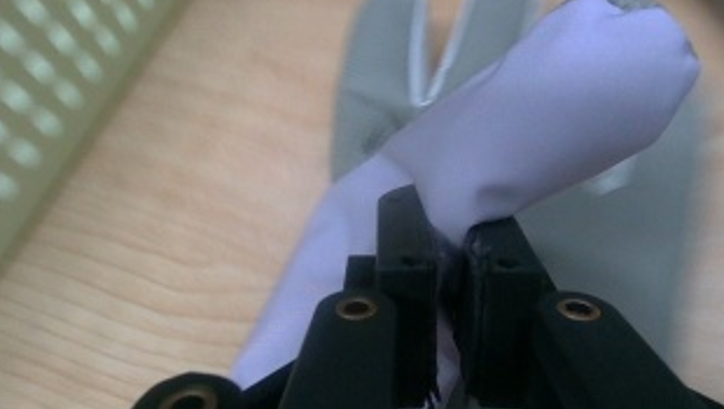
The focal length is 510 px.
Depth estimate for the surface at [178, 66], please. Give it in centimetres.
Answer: 24.1cm, roughly.
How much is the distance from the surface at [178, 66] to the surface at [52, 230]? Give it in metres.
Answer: Just about 0.090m.
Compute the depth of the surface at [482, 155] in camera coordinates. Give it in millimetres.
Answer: Looks like 92mm.
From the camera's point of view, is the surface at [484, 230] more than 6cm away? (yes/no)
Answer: yes
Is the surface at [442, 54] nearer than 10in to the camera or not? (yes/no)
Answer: yes
